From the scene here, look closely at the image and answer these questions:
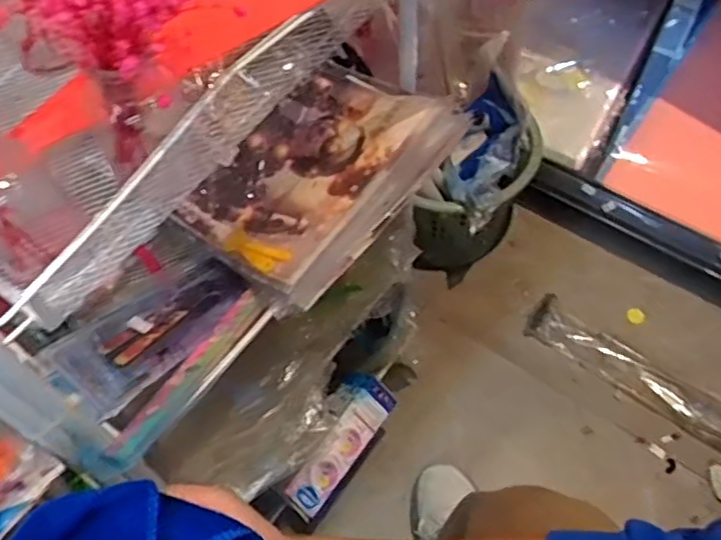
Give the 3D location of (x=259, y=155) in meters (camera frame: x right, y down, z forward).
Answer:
(-0.099, -0.113, 0.662)

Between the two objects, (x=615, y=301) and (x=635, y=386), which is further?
(x=615, y=301)

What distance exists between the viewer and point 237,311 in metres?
0.595

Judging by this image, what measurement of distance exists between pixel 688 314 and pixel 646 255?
11.7 centimetres

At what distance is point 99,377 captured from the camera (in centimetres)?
55.7

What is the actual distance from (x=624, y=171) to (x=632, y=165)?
19 mm

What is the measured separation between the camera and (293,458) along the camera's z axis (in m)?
0.683

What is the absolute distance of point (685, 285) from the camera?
1.087 metres

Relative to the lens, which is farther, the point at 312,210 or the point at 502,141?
the point at 502,141

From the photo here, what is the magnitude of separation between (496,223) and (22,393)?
3.463ft

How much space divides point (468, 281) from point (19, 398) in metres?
0.891

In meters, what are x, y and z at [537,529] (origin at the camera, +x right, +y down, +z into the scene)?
(0.136, 0.200, 0.518)

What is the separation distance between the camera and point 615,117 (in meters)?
1.282

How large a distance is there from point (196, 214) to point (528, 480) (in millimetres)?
651

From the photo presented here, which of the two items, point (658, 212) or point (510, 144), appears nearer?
point (510, 144)

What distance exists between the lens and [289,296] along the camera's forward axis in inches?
21.85

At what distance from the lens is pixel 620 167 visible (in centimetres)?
113.3

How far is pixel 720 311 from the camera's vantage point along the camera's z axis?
105.8 cm

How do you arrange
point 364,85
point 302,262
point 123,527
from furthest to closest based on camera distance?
point 364,85 → point 302,262 → point 123,527

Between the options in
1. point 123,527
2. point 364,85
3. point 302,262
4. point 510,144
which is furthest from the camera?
point 510,144

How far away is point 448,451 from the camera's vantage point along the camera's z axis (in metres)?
1.051

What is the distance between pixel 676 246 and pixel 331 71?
67.0cm

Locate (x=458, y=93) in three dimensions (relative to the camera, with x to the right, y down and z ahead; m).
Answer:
(0.162, -0.294, 1.119)
